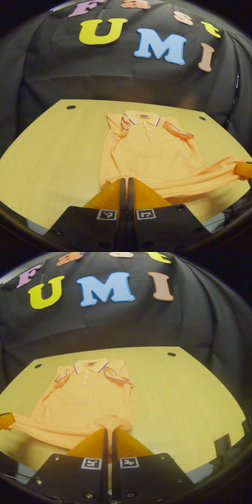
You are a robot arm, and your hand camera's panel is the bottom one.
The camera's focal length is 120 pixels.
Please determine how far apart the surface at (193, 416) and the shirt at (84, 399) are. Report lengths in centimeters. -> 36.2 cm.
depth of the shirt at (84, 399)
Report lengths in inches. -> 13.7 in.
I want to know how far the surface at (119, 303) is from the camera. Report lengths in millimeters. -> 548 mm.
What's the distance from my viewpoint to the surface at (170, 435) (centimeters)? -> 24.0 cm.
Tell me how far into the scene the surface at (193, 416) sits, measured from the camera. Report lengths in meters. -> 0.281 m.
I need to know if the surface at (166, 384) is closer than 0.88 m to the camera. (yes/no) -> Yes.
